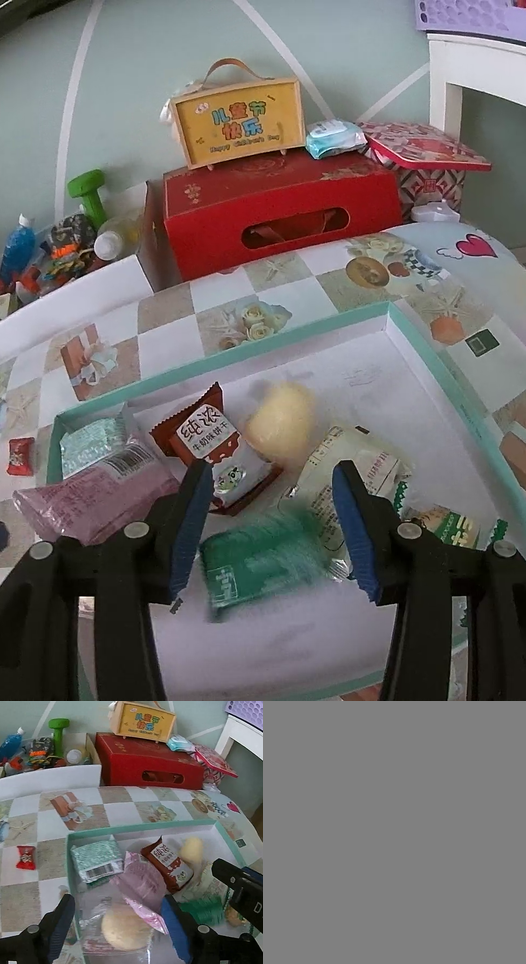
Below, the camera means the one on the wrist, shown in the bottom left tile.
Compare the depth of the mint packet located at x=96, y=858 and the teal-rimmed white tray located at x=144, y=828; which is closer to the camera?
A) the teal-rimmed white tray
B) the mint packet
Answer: B)
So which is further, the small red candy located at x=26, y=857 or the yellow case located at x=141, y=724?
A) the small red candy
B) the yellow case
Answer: B)
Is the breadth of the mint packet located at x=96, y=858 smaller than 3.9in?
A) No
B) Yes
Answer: B)
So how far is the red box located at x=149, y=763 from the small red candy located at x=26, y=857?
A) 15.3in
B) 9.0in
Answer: A)
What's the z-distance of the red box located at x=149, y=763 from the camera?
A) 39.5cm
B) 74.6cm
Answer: A)
